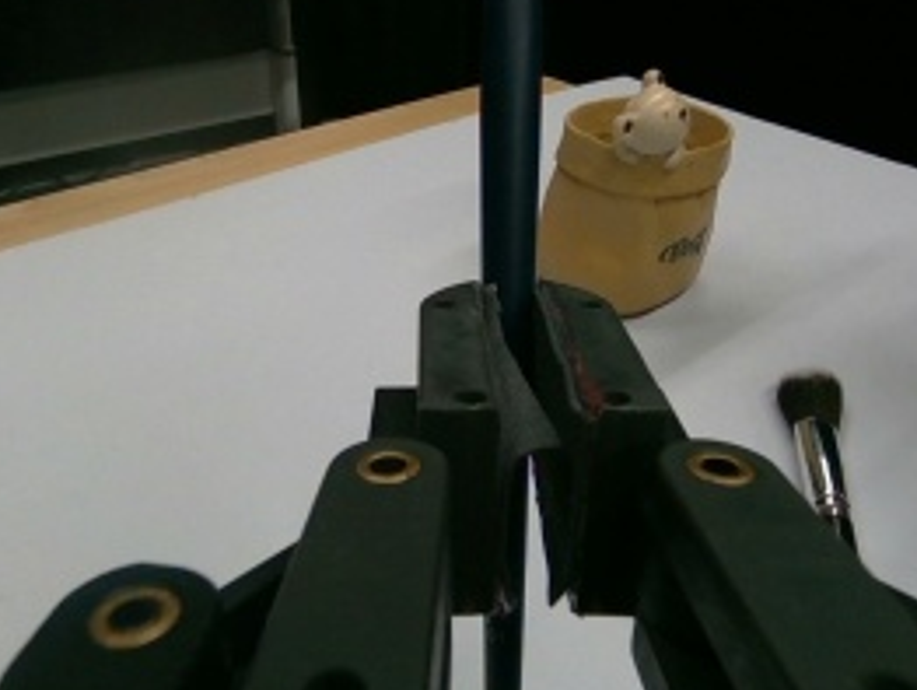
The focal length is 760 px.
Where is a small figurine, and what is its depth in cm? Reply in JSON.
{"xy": [652, 127], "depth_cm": 28.7}
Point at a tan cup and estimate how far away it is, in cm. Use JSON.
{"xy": [628, 211], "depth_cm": 31.6}
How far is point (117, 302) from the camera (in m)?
0.346
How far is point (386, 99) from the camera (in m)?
1.928
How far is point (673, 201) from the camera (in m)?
0.315
